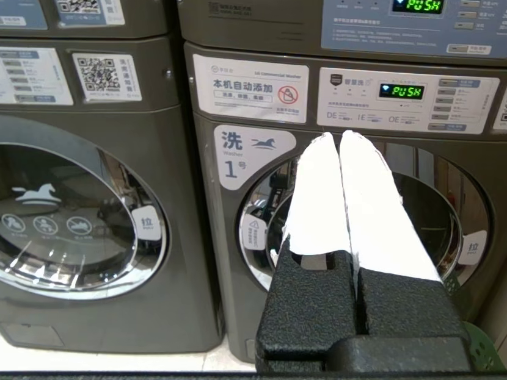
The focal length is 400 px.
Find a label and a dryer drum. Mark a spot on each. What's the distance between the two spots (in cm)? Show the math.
Label: pixel (247, 89), depth ≈ 66.1 cm
Dryer drum: pixel (47, 207), depth ≈ 87.3 cm
Offset in the image plane ≈ 52.5 cm
Depth offset = 87.3 - 66.1 = 21.2 cm
Total distance = √(offset in the image plane² + depth offset²) = √(52.5² + 21.2²) = 56.6 cm
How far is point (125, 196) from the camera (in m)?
0.845
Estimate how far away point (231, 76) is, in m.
0.652
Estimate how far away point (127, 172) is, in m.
0.811
